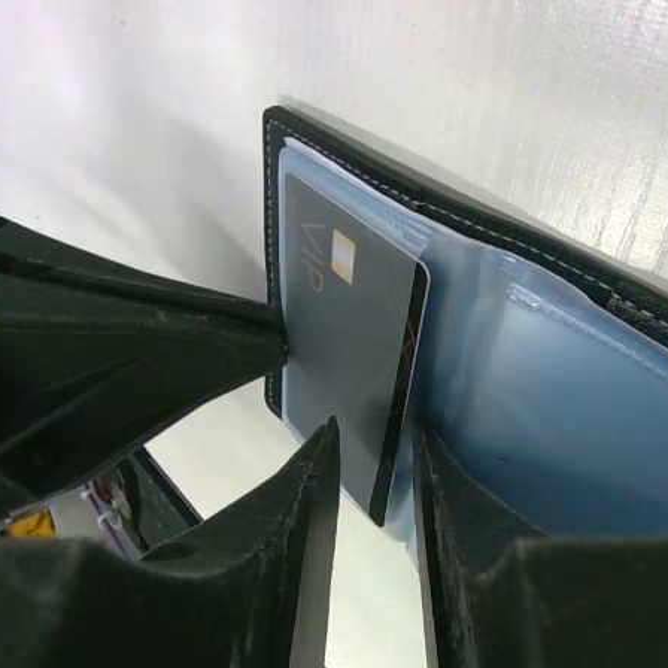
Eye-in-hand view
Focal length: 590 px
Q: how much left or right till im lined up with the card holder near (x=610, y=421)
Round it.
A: right 0.04m
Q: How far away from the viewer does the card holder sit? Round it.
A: around 0.10m
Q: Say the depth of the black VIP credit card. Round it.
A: around 0.14m
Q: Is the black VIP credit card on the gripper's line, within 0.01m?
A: no
